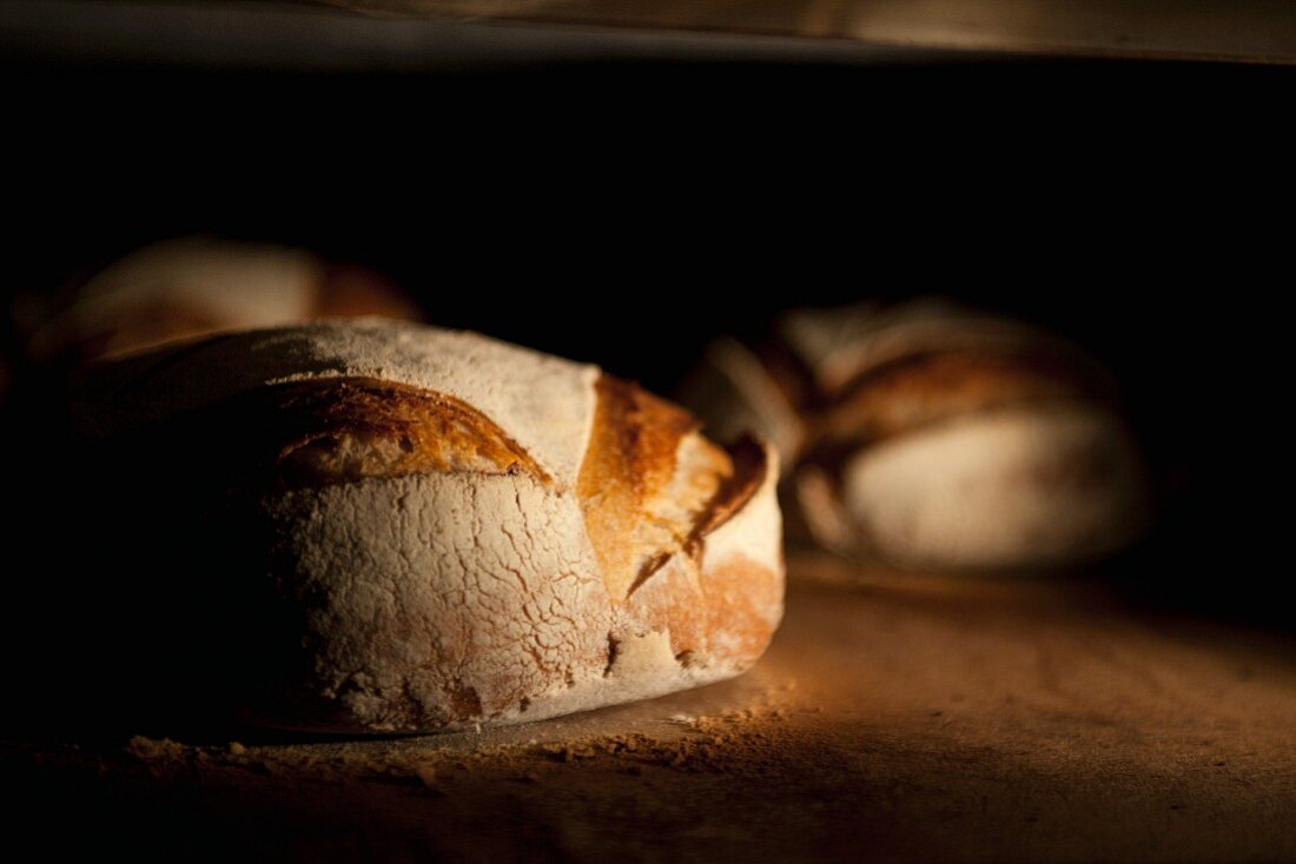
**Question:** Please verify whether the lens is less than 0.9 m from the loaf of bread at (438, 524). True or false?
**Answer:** true

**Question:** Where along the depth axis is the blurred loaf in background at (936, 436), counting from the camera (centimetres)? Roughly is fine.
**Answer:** 88 cm

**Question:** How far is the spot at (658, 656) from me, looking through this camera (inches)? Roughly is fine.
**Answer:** 24 in

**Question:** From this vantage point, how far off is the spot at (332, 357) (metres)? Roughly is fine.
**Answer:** 0.61 m

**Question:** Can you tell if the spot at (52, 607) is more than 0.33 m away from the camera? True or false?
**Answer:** true

